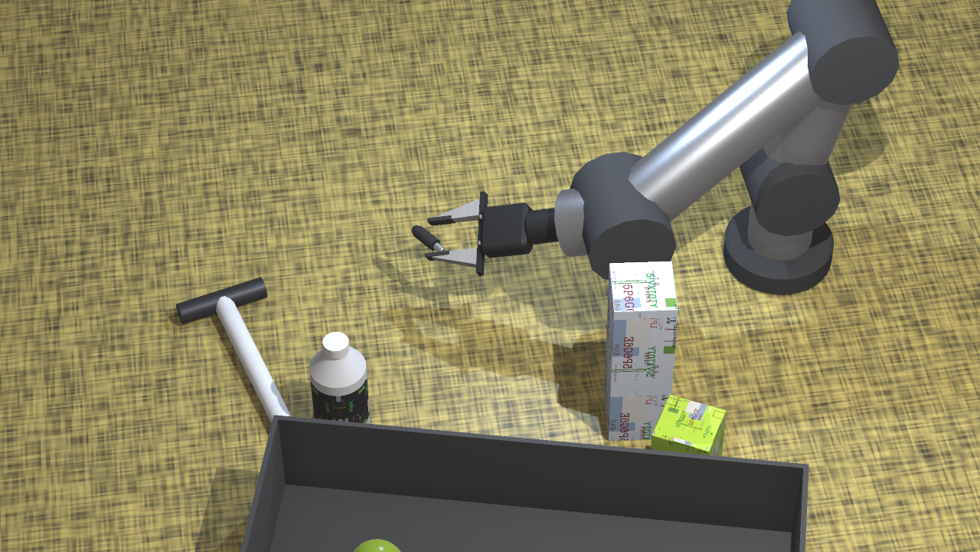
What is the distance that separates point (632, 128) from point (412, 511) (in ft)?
2.291

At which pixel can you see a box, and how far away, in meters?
(638, 347), 2.709 meters

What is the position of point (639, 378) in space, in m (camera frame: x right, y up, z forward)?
(0.171, -0.117, 2.748)

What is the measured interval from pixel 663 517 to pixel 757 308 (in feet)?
1.165

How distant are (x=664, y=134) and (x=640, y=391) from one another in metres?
0.533

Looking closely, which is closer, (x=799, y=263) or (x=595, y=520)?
(x=595, y=520)

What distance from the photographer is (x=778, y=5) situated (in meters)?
3.364

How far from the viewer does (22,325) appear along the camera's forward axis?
2.963 m

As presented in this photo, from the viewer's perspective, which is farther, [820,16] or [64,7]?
[64,7]

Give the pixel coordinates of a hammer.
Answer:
(239, 335)

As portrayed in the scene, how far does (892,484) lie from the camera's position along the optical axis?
9.125 ft

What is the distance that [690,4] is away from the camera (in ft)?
11.049

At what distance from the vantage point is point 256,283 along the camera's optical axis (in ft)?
9.751

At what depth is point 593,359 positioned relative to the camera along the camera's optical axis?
2917mm

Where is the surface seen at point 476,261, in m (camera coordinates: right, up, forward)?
(-0.016, 0.018, 2.860)

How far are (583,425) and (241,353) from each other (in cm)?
42.2

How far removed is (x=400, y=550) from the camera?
104.99 inches

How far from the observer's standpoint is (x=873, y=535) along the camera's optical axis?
107.52 inches

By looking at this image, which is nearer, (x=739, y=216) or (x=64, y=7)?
(x=739, y=216)
